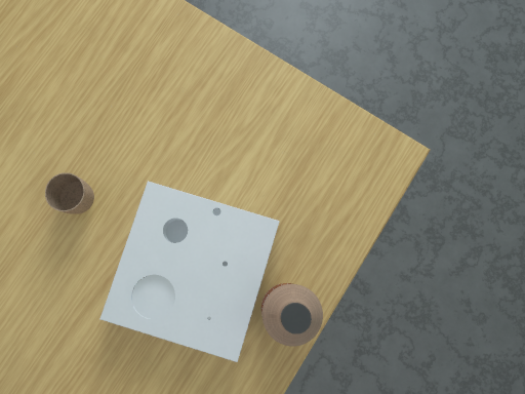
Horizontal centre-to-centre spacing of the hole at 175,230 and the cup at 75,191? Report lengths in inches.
5.7 inches
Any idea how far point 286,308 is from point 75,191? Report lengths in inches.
13.6 inches
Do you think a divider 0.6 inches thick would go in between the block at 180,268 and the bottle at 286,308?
no
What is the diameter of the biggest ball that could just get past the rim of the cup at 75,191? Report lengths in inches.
1.8 inches
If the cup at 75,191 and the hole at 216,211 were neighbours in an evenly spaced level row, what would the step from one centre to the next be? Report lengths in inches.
7.5 inches
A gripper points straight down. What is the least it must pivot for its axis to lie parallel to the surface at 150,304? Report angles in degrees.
90 deg
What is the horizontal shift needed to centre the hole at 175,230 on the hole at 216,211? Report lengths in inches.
2.2 inches
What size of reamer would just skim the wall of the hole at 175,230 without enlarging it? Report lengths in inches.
1.2 inches
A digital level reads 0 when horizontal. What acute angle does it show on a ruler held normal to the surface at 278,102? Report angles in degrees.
90 deg
